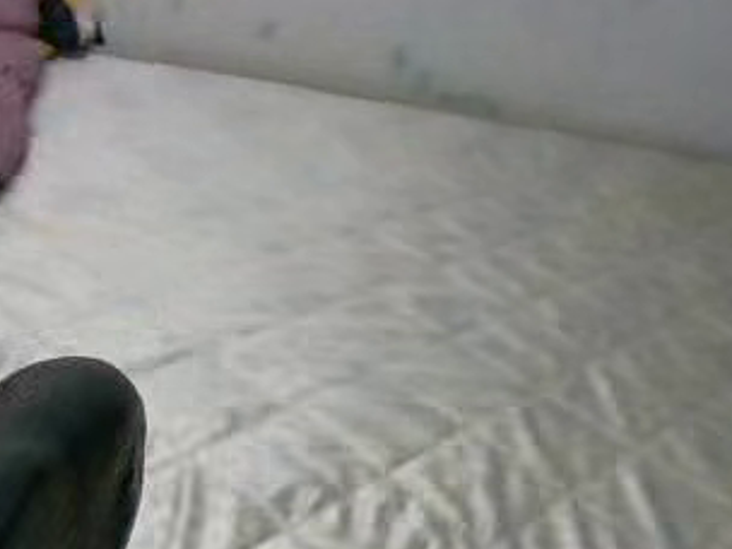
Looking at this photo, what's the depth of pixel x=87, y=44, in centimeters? 130.4
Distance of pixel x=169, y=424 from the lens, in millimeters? 686
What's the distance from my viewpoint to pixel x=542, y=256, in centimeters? 103.6
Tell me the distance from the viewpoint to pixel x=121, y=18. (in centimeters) 132.4
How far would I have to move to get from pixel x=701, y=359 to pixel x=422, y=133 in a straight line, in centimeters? 52.1
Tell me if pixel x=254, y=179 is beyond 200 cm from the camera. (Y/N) N.
